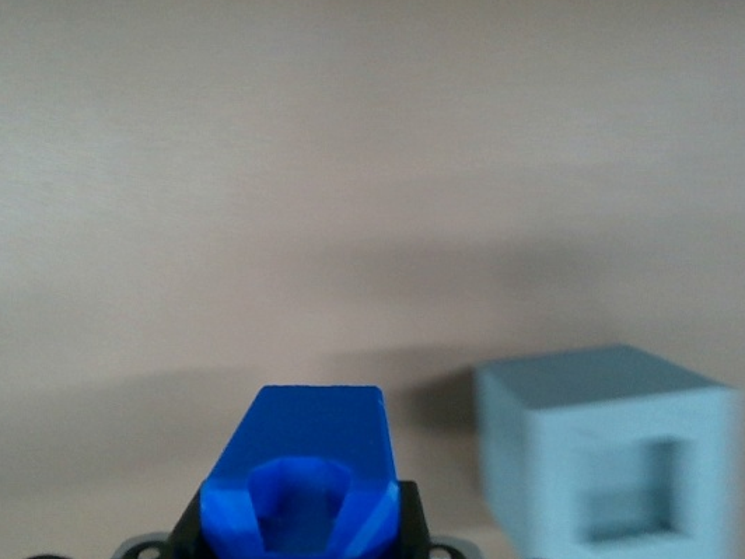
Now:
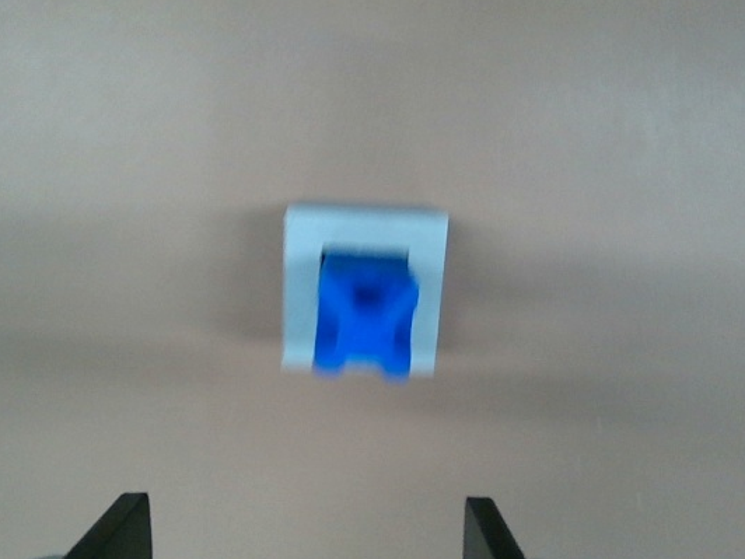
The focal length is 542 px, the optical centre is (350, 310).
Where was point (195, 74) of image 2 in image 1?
[327, 254]
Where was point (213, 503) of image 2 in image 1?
out of view
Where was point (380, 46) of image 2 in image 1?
[542, 187]
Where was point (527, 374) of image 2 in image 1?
[744, 520]
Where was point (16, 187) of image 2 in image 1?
[115, 422]
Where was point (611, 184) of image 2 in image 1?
out of view
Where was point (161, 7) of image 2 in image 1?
[278, 183]
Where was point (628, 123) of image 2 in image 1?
out of view
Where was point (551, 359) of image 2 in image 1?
out of view
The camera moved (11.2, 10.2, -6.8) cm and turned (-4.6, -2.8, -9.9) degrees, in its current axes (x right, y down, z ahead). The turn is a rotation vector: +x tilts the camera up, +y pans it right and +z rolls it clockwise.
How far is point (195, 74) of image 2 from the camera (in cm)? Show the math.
In image 1: (327, 254)
Lens distortion: small
Without the rotation = (327, 254) rotated by (4.6, 2.8, 9.9) degrees = (367, 209)
Parallax in x = 367 - 195 = 172 px
Pixels from centre = 367 - 350 = 17 px
Depth = (focal length · move right - pixels from centre · move ahead) / parallax = (542 · 11.2 - 17 · (-6.8)) / 172 = (6070.4 - (-115.6)) / 172 = 6186 / 172 = 36.0 cm
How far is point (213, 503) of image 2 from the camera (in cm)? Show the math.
In image 1: out of view, so can't triangulate
Depth by eye ≈ 44.4 cm
